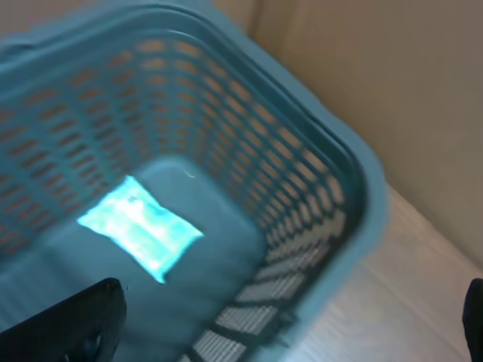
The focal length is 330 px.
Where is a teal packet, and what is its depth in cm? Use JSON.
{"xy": [145, 229], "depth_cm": 42.8}
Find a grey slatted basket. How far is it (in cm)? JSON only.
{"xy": [137, 91], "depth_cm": 34.5}
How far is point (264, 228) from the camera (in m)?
0.48
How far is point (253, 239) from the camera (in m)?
0.48
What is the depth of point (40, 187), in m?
0.34
